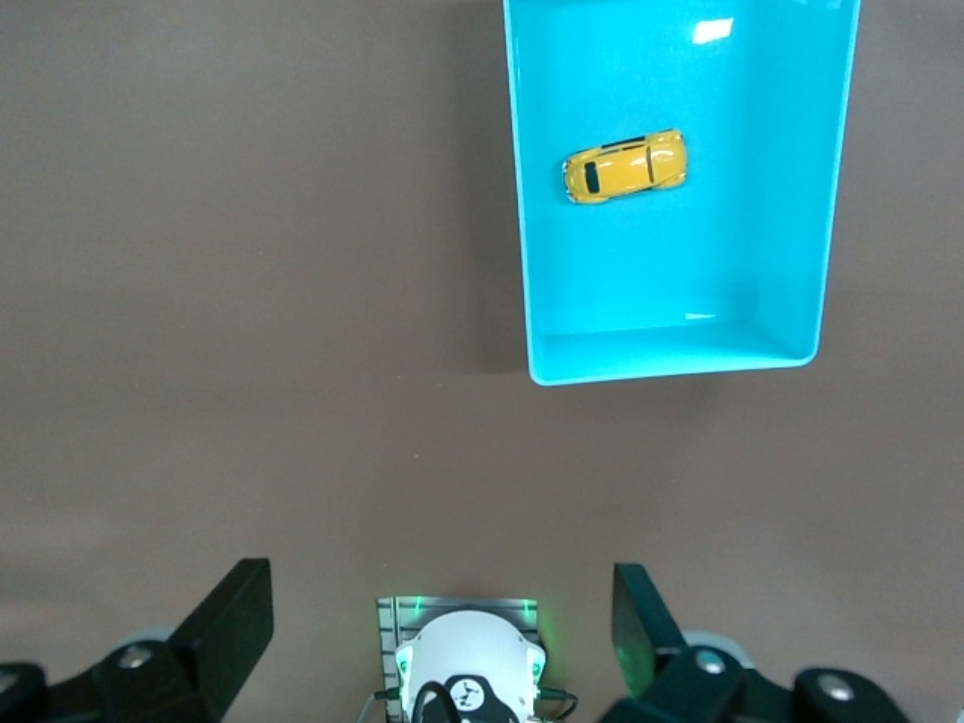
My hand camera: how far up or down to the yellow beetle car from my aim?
I'd say 18 centimeters up.

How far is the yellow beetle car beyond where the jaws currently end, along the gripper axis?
35 centimeters or so.

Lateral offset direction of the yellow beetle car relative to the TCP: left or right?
My answer: right.

